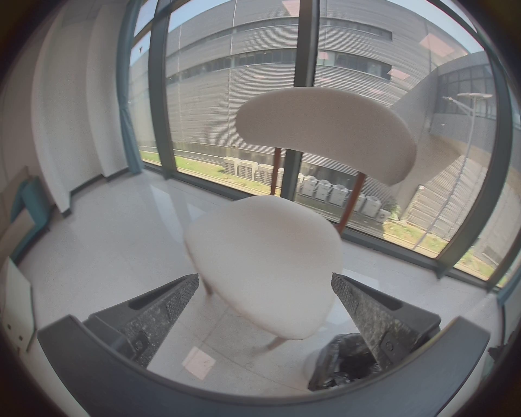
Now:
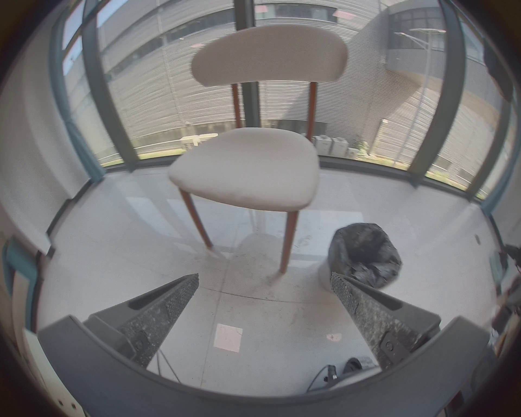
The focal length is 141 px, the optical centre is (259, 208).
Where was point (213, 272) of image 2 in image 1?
[203, 321]
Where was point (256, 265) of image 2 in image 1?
[247, 331]
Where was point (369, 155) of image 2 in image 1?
[401, 237]
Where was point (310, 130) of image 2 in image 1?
[347, 220]
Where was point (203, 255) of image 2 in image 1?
[200, 300]
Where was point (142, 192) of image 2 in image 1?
[168, 208]
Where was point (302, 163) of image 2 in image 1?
[323, 281]
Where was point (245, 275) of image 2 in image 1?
[233, 337]
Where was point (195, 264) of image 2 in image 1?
[189, 306]
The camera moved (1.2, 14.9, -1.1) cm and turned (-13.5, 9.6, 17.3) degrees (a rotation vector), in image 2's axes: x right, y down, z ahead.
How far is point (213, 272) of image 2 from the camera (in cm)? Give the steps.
In image 1: (203, 321)
Lens distortion: too large to triangulate
Estimated depth ≈ 56.6 cm
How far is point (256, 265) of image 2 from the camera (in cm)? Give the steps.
In image 1: (247, 331)
Lens distortion: too large to triangulate
Estimated depth ≈ 59.5 cm
